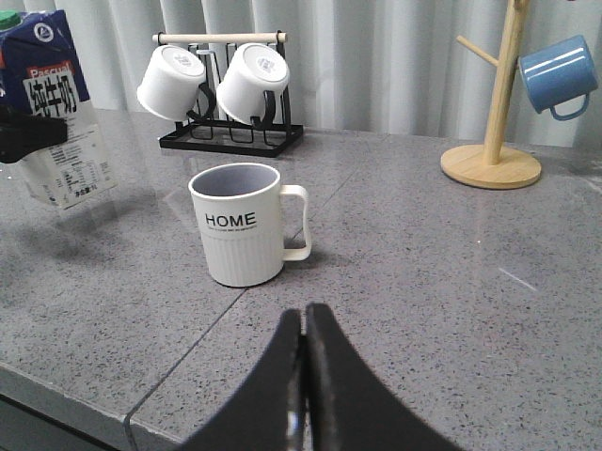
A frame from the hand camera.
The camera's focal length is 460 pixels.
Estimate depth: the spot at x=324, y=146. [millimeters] Estimated at 769 millimeters.
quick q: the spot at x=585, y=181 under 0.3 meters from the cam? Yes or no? No
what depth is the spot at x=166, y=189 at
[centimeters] It's 64.9 centimeters away.
